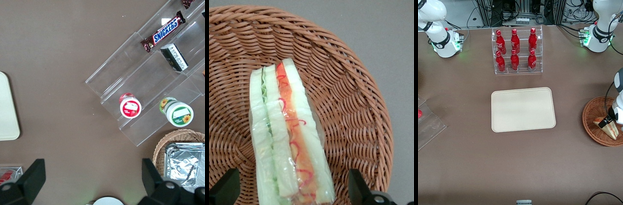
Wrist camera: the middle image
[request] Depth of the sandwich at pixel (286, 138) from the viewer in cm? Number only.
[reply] 13.7
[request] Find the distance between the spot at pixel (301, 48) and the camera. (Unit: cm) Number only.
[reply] 20.1
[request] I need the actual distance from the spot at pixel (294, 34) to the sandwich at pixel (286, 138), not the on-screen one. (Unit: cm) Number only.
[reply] 10.7
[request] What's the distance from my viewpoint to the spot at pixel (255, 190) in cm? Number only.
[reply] 22.8
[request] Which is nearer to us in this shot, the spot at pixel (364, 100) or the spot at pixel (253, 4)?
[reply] spot at pixel (364, 100)
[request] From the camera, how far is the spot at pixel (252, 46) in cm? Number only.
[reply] 21.2
